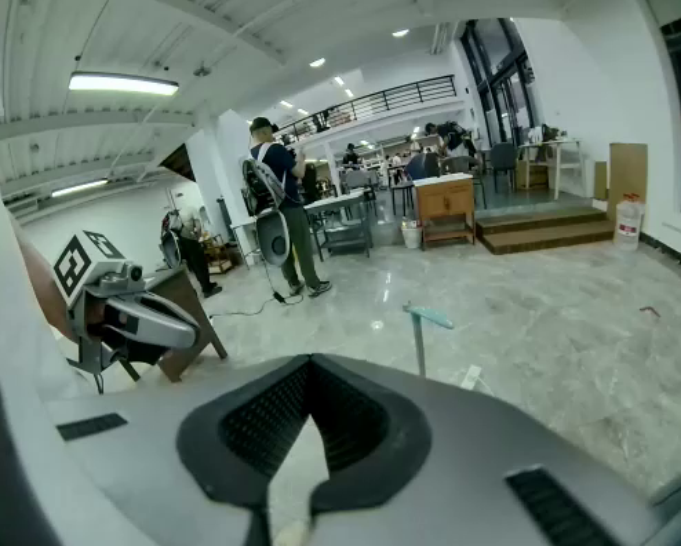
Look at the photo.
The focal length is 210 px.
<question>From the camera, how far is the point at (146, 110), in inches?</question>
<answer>62.0</answer>
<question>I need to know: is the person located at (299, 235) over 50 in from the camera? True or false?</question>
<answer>true</answer>
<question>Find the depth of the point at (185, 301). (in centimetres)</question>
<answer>108.5</answer>
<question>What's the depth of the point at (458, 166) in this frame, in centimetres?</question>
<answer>237.3</answer>
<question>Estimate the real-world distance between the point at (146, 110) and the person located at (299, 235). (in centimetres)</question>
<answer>288.8</answer>
